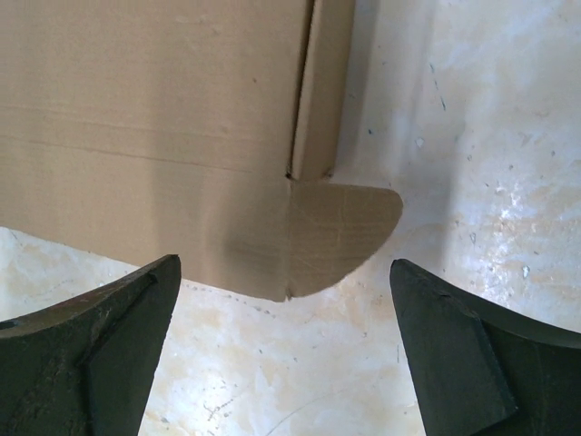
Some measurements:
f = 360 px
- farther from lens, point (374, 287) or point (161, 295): Point (374, 287)
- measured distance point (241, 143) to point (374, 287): 0.115m
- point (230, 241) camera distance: 0.158m
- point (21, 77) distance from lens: 0.185m
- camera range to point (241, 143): 0.149m
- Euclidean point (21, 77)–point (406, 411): 0.286m
